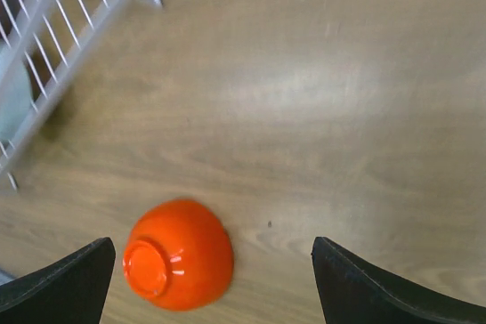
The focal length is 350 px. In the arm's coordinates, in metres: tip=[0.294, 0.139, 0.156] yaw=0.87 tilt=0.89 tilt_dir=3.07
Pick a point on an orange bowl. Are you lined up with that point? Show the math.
Orange bowl: pixel (179, 255)
Spot straight below the gripper: (326, 195)
Error right in the picture ≈ -0.104 m
Error up in the picture ≈ -0.052 m
Picture right, in the arm's axes = (cos(yaw), sin(yaw)) = (cos(0.87), sin(0.87)) = (0.645, 0.764)
Picture up, in the arm's axes = (-sin(yaw), cos(yaw)) = (-0.764, 0.645)
Move = error right × picture right + error up × picture up = -0.104 × (0.645, 0.764) + (-0.052) × (-0.764, 0.645) = (-0.027, -0.113) m
New position = tip + move = (0.294, 0.139) + (-0.027, -0.113) = (0.267, 0.026) m
Distance to move = √((-0.027)² + (-0.113)²) = 0.116 m
Lined up (within 0.02 m)? 0.116 ≥ 0.02, so no
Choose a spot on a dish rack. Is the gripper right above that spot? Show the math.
Dish rack: pixel (32, 33)
Spot straight below the gripper: (326, 195)
Error right in the picture ≈ -0.193 m
Error up in the picture ≈ 0.123 m
Picture right, in the arm's axes = (cos(yaw), sin(yaw)) = (cos(0.87), sin(0.87)) = (0.645, 0.764)
Picture up, in the arm's axes = (-sin(yaw), cos(yaw)) = (-0.764, 0.645)
Move = error right × picture right + error up × picture up = -0.193 × (0.645, 0.764) + 0.123 × (-0.764, 0.645) = (-0.218, -0.068) m
New position = tip + move = (0.294, 0.139) + (-0.218, -0.068) = (0.076, 0.071) m
Distance to move = √((-0.218)² + (-0.068)²) = 0.228 m
Lined up (within 0.02 m)? 0.228 ≥ 0.02, so no
